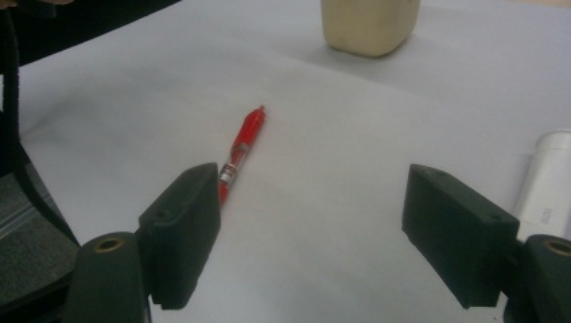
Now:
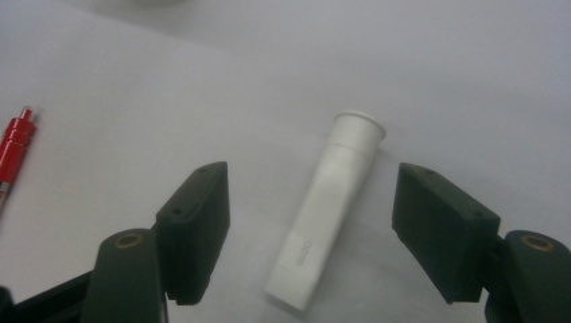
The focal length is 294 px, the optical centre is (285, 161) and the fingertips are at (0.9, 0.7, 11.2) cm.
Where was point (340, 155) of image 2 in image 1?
[563, 155]
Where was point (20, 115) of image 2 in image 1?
[259, 107]
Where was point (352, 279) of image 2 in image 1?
out of view
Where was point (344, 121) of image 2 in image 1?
[558, 135]
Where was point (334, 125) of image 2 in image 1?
[545, 141]
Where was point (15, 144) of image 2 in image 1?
[255, 125]
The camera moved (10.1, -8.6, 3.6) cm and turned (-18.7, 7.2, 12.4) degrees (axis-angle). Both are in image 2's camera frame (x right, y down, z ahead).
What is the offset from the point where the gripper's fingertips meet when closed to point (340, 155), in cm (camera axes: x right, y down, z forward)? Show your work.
In image 1: (563, 155)
Lens distortion: small
Corrected for the turn = (563, 155) rotated by (18.7, -7.2, -12.4) degrees = (504, 4)
Disparity in x = 504 − 340 = 164 px
Pixels from centre = 504 − 285 = 219 px
Depth = (focal length × move right − pixels from centre × move ahead) ÷ disparity = (294 × 10.1 − 219 × 3.6) ÷ 164 = (2969.4 − 788.4) ÷ 164 = 2181 ÷ 164 = 13.3 cm
Right of the camera = (x − centre x) × depth ÷ focal length = (340 − 285) × 13.3 ÷ 294 = 2.5 cm
Down from the camera = (y − centre y) × depth ÷ focal length = (155 − 161) × 13.3 ÷ 294 = -0.3 cm
Offset = (right, down, depth) − fingertips = (2.5, -0.3, 13.3) − (0.9, 0.7, 11.2) = (1.6, -1.0, 2.1) cm
Would the fingertips close on that exact spot? no
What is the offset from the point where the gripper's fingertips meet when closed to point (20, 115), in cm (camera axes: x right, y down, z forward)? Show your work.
In image 1: (259, 107)
Lens distortion: small
Corrected for the turn = (259, 107) rotated by (18.7, -7.2, -12.4) degrees = (191, 8)
Disparity in x = 191 − 20 = 171 px
Pixels from centre = 191 − 285 = -94 px
Depth = (focal length × move right − pixels from centre × move ahead) ÷ disparity = (294 × 10.1 − (-94) × 3.6) ÷ 171 = (2969.4 − (-338.4)) ÷ 171 = 3307.8 ÷ 171 = 19.3 cm
Right of the camera = (x − centre x) × depth ÷ focal length = (20 − 285) × 19.3 ÷ 294 = -17.4 cm
Down from the camera = (y − centre y) × depth ÷ focal length = (115 − 161) × 19.3 ÷ 294 = -3.0 cm
Offset = (right, down, depth) − fingertips = (-17.4, -3.0, 19.3) − (0.9, 0.7, 11.2) = (-18.3, -3.7, 8.1) cm
Would the fingertips close on that exact spot? no
